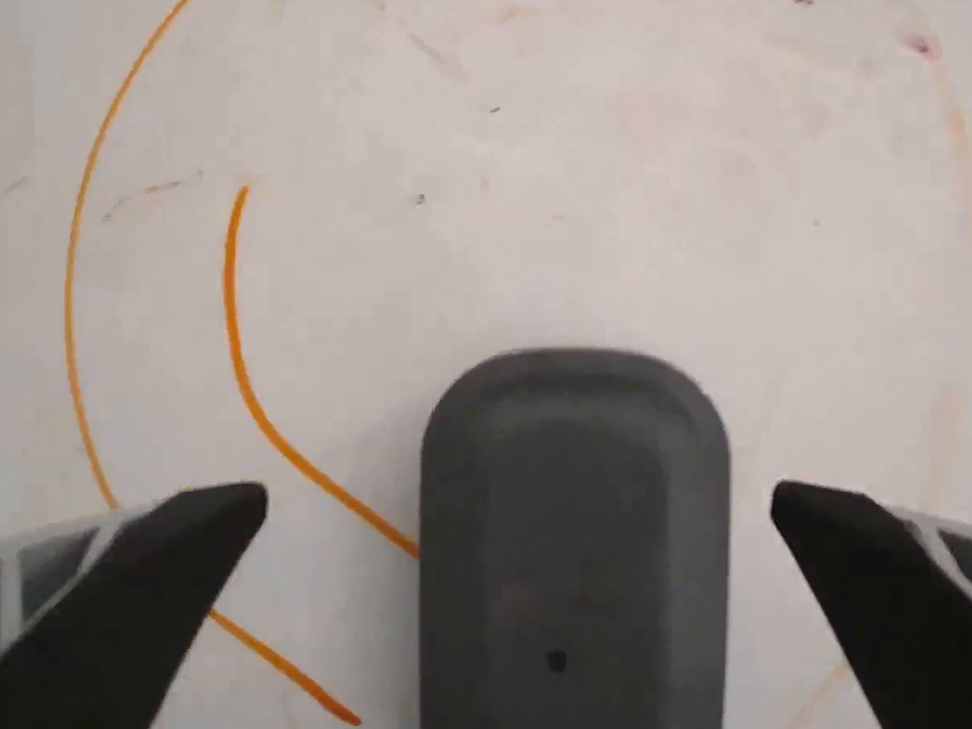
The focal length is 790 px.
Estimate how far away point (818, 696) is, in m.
0.169
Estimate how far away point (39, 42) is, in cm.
17.3
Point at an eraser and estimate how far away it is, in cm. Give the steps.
Pixel: (575, 642)
Edge pixels: (419, 644), (727, 647)
Span in pixels = √((727 − 419)² + (647 − 644)²) = 308 px
Actual span ≈ 6.0 cm
Depth = focal length × actual span / span in pixels = 790 × 6.0 / 308 = 15.4 cm
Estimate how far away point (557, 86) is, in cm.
16.9
